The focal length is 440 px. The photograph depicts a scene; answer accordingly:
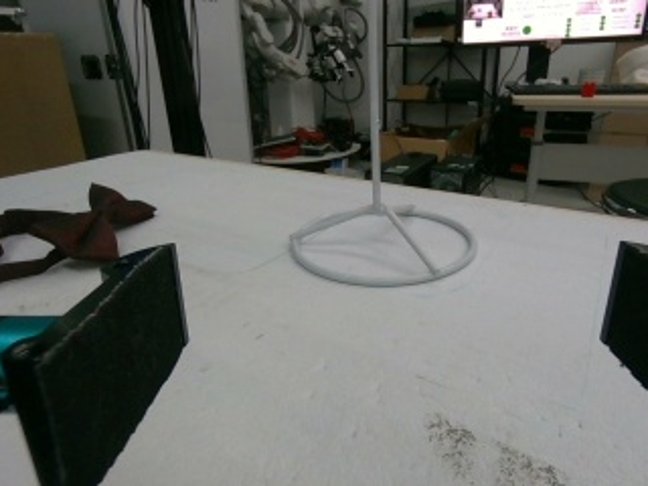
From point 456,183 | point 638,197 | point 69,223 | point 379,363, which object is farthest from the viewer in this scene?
point 456,183

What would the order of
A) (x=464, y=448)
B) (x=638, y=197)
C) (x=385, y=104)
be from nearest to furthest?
1. (x=464, y=448)
2. (x=638, y=197)
3. (x=385, y=104)

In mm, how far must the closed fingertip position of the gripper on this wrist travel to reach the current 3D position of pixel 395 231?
244

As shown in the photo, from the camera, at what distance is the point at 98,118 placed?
2389 mm

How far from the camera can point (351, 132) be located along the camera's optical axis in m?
3.511

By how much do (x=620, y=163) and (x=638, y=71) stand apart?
31.1cm

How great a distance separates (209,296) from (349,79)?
139.75 inches

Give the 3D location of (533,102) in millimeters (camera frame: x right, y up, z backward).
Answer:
(623, 418, -1269)

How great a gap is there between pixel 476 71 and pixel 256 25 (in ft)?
5.095

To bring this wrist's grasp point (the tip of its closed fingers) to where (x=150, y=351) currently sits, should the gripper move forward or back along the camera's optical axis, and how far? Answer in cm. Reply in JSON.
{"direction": "back", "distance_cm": 3.0}

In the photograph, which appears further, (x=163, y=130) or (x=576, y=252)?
(x=163, y=130)

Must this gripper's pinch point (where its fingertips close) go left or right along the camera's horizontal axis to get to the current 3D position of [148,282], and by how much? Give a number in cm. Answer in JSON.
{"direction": "left", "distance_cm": 4.7}

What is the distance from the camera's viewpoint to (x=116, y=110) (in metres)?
2.297

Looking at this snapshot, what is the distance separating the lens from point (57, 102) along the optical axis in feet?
6.308

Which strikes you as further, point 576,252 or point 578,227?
point 578,227

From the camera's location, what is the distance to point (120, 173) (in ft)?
1.898

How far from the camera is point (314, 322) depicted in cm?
23.8

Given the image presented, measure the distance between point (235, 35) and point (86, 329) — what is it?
9.537 feet

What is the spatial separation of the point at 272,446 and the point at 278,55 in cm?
312.0

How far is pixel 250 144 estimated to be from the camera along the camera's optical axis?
9.665ft

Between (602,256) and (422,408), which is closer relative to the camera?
(422,408)

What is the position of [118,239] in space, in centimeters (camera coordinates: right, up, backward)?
(-16.6, 0.2, -36.4)

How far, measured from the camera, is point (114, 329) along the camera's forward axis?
2.78 inches

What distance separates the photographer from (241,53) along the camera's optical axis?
2.714 metres

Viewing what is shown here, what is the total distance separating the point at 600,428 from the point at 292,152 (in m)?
3.244

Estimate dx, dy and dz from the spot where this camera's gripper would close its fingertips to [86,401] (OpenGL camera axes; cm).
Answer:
(-4.8, -1.4, 4.9)

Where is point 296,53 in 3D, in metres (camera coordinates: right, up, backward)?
(-0.194, 1.378, -3.205)
